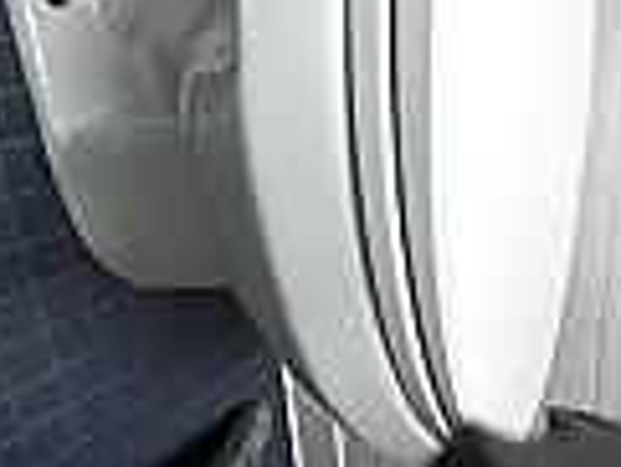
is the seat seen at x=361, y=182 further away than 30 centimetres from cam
No.

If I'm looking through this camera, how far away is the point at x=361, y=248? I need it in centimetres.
24.0 centimetres.

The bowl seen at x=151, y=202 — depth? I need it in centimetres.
46.6 centimetres.

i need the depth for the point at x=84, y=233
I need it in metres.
0.545 metres.

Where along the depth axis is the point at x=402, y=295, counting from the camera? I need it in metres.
0.244 metres.

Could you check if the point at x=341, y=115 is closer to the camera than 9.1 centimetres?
No.

